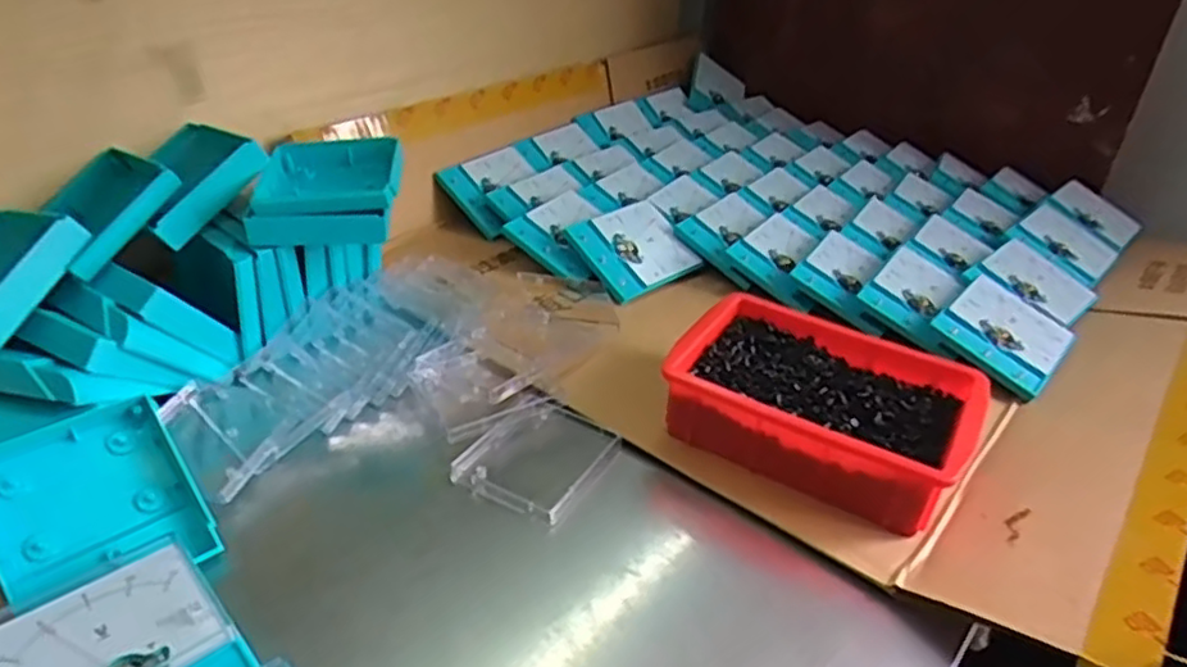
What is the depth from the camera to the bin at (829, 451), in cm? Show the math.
Edge pixels: (675, 342), (967, 471)
True span parallel to the image plane ~ 23.5 cm
Span in pixels = sqrt((967 - 675)**2 + (471 - 342)**2) = 319 px
Focal length ~ 760 px
Distance from the camera = focal length * true span / span in pixels = 760 * 23.5 / 319 = 56.0 cm
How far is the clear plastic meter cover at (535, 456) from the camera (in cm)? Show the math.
Edge pixels: (450, 479), (620, 439)
True span parallel to the image plane ~ 12.6 cm
Span in pixels = sqrt((620 - 450)**2 + (479 - 439)**2) = 175 px
Distance from the camera = focal length * true span / span in pixels = 760 * 12.6 / 175 = 54.7 cm
